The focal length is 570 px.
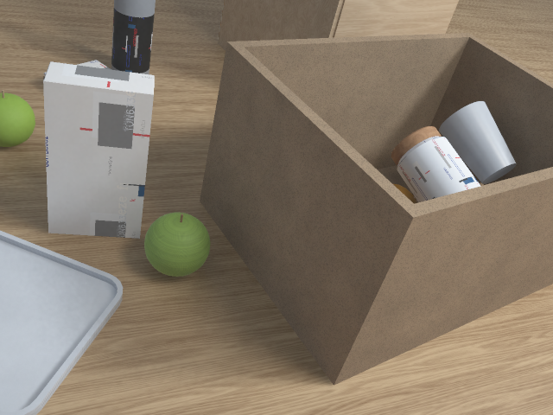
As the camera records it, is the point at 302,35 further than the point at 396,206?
Yes

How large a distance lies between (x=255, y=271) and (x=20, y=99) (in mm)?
372

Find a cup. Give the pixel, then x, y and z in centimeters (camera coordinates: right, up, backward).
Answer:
[479,142], at (26.3, 8.5, -73.8)

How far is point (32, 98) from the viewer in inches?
33.27

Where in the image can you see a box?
(96, 149)

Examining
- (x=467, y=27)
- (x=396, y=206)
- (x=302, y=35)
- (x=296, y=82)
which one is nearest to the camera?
(x=396, y=206)

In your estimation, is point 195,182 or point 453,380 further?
point 195,182

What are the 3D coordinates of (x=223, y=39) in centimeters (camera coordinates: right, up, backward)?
(-10.3, 32.8, -111.8)

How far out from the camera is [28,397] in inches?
19.18

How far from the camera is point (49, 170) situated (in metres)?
0.590

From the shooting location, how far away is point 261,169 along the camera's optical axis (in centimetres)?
60.3

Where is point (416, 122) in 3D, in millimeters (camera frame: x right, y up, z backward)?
(213, 130, -871)

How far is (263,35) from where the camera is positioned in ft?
3.310

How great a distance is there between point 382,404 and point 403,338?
7.0cm

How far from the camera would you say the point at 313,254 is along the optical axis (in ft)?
1.815

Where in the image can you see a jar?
[431, 165]

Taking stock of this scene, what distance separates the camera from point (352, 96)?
0.754 meters

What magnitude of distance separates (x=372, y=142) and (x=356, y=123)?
6.2cm

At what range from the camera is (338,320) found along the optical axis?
1.769ft

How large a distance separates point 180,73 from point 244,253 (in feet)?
1.526
